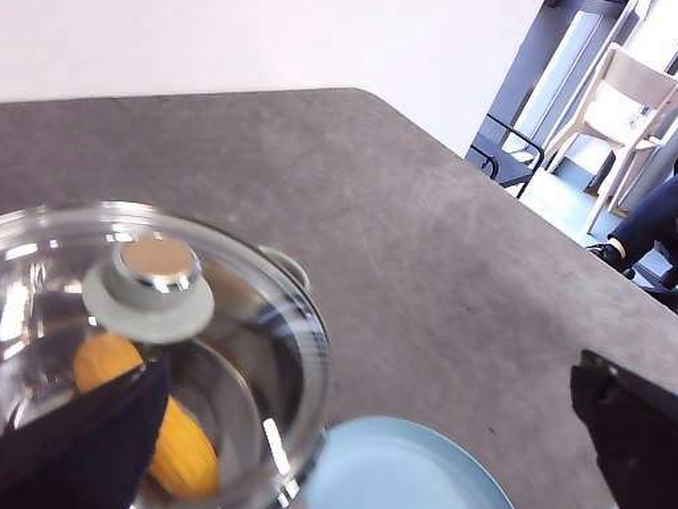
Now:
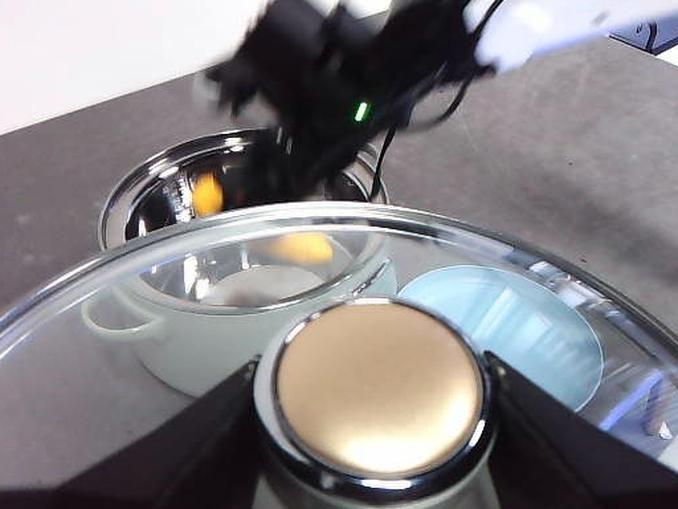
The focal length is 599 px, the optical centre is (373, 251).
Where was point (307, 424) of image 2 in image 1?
moved
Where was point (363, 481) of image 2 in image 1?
moved
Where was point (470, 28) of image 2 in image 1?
moved
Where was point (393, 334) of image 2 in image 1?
moved
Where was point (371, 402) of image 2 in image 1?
moved
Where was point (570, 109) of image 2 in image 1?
[464, 246]
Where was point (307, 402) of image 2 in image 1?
moved
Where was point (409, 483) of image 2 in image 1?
moved
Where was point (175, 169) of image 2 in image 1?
[28, 253]
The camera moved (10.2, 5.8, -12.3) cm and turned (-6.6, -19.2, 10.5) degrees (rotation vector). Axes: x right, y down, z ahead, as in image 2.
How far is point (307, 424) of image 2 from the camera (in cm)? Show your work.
Same point in image 1: it moved, so can't triangulate
Estimated depth ≈ 9.3 cm
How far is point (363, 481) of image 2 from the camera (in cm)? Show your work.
Same point in image 1: it moved, so can't triangulate
Estimated depth ≈ 8.7 cm
